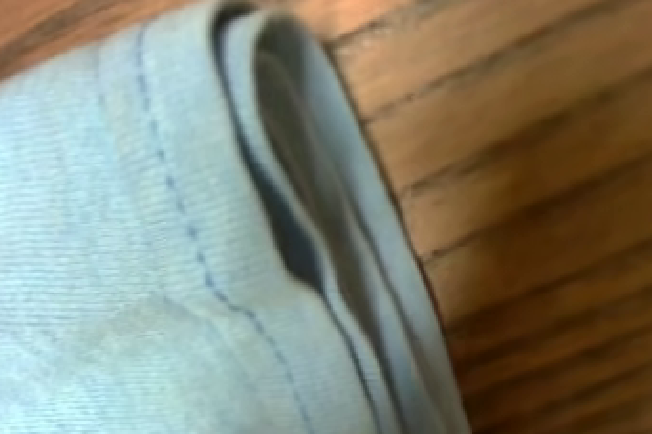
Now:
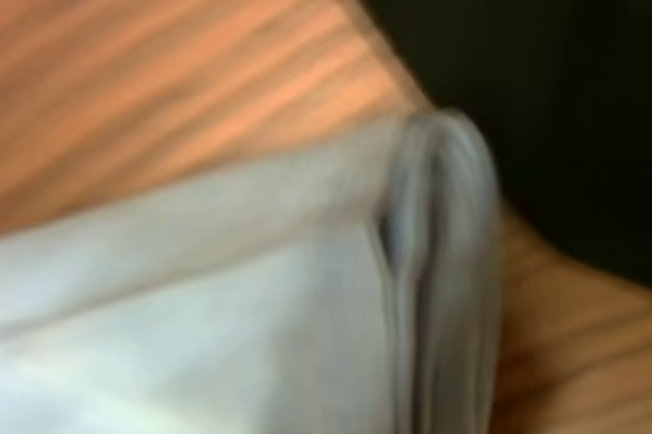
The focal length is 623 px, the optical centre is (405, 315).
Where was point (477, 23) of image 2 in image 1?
out of view
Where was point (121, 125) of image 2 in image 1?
out of view
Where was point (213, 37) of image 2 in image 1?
out of view
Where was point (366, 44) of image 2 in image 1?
out of view
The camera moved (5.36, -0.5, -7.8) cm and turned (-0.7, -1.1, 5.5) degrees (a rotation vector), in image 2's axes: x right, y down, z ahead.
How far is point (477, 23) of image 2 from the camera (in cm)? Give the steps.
Match in image 1: out of view, so can't triangulate
Estimated depth: about 14.2 cm
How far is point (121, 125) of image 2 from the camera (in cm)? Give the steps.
Match in image 1: out of view, so can't triangulate
Estimated depth: about 15.4 cm
